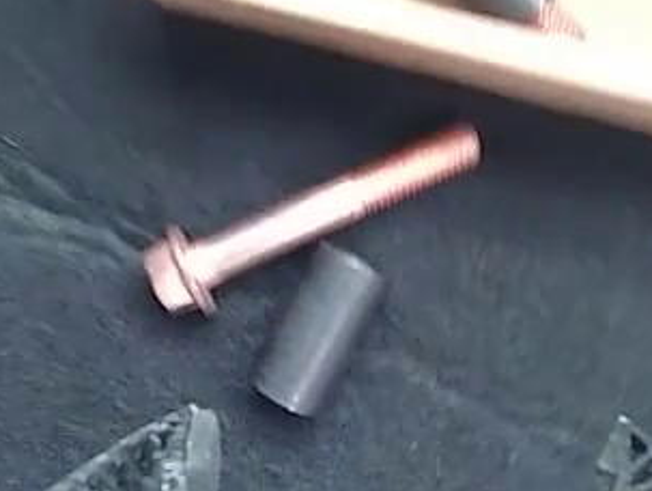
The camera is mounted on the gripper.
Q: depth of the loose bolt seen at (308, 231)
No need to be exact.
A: 22 cm
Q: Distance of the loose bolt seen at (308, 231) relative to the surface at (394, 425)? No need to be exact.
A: 5 cm
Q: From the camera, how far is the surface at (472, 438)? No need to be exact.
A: 23 cm
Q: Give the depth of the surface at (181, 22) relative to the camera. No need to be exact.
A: 22 cm
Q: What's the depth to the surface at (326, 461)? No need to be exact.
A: 23 cm
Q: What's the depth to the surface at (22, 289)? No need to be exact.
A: 22 cm
